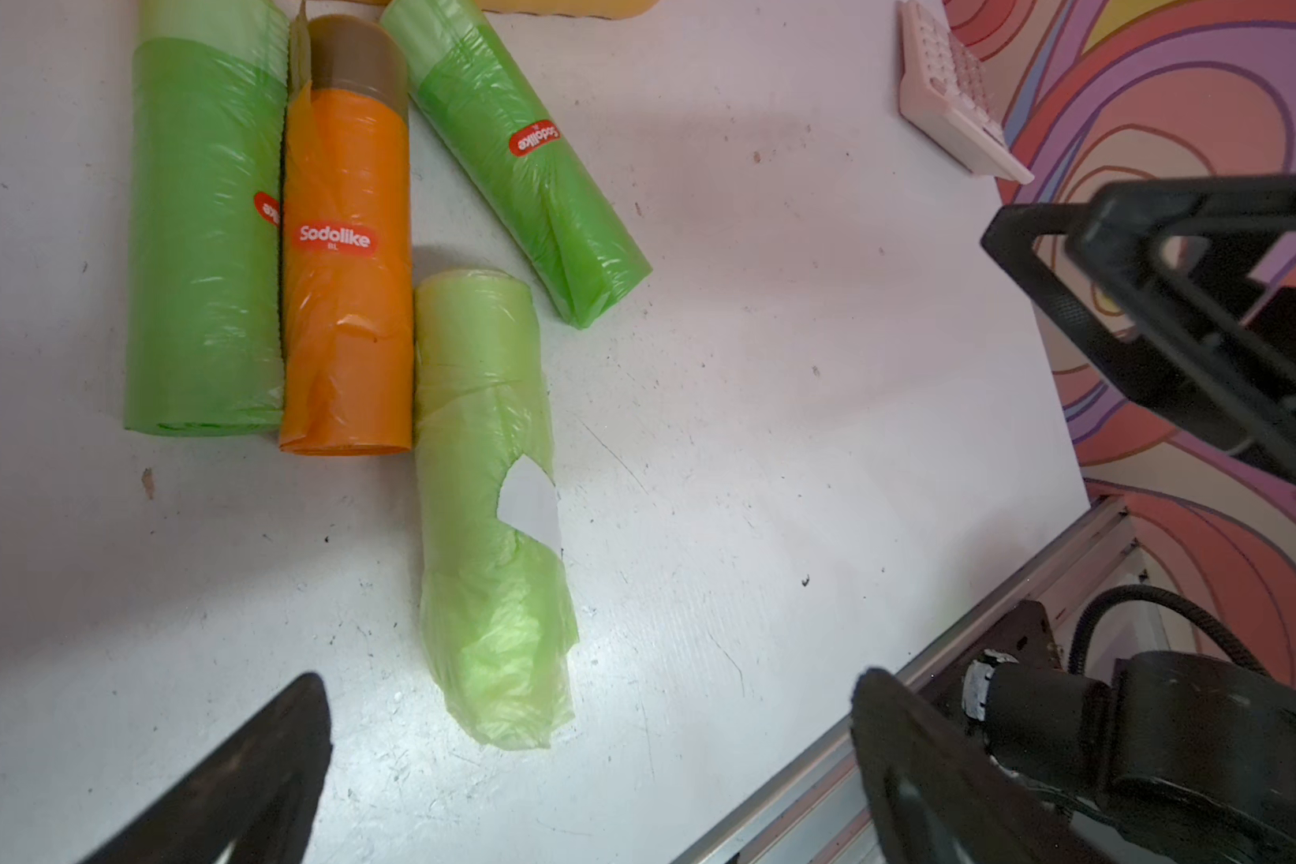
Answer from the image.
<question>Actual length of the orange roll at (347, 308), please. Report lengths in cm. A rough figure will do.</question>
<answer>Roughly 15 cm.</answer>
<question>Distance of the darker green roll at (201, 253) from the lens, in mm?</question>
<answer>Estimated at 163 mm.</answer>
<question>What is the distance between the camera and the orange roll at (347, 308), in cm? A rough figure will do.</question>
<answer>18 cm from the camera.</answer>
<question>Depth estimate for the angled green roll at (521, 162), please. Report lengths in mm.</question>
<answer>Maybe 222 mm.</answer>
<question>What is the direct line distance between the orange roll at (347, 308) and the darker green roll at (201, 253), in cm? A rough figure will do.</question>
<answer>Around 4 cm, point to point.</answer>
